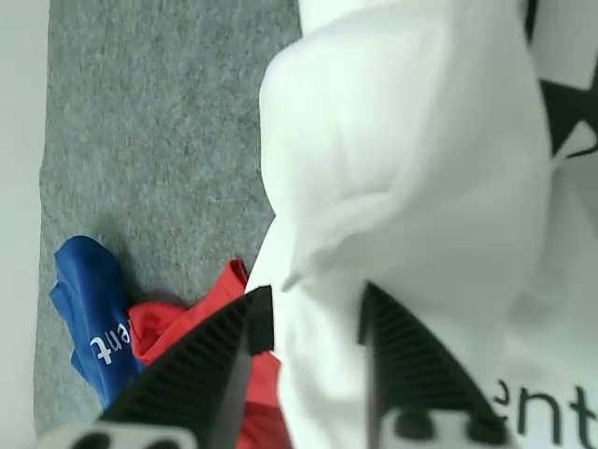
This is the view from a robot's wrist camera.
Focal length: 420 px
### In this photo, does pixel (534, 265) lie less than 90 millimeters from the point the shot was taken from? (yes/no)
no

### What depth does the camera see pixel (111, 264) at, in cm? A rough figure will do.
30 centimeters

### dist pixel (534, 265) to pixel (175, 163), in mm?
199 millimeters

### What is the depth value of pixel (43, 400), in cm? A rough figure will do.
50 centimeters

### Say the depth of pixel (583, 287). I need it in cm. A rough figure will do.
12 centimeters

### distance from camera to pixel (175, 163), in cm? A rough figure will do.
25 centimeters

